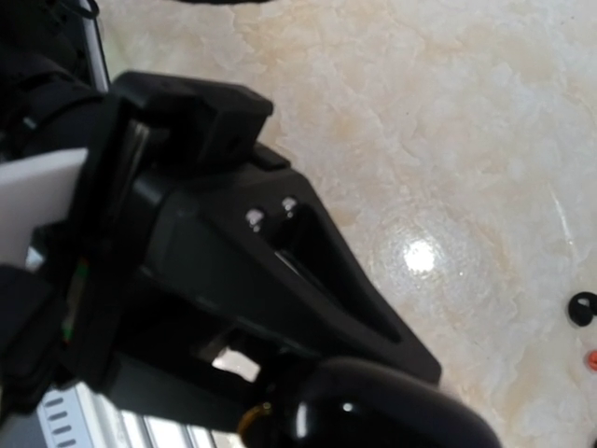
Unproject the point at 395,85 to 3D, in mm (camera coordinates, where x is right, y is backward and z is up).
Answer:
(80, -359, 108)

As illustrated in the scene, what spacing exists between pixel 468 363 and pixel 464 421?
0.817ft

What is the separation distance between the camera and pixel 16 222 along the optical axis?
0.099 meters

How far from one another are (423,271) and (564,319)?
4.27 inches

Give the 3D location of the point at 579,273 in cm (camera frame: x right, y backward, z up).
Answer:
(20.7, -31.2, -3.6)

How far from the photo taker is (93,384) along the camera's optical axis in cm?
12.5

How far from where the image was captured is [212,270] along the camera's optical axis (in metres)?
0.104

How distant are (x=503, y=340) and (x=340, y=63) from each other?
0.241 meters

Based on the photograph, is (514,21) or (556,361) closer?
(556,361)

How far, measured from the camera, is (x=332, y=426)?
3.09 inches

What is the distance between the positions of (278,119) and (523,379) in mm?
261

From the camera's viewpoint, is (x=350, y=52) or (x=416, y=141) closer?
(x=416, y=141)

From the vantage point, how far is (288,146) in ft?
1.169

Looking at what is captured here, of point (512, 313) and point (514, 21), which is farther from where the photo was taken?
point (514, 21)

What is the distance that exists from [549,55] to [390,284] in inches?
9.17

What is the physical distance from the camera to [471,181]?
1.101ft

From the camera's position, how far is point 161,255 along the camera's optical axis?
10.4cm

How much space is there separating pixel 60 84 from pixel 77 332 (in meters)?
0.084

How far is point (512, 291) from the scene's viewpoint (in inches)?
12.40

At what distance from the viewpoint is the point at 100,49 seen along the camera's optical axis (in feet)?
1.306

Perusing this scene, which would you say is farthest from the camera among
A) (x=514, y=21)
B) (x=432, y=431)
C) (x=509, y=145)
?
(x=514, y=21)

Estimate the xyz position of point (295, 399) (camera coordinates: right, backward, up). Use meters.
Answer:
(0.000, -0.083, -0.031)

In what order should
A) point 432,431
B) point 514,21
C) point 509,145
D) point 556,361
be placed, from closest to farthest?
point 432,431 < point 556,361 < point 509,145 < point 514,21
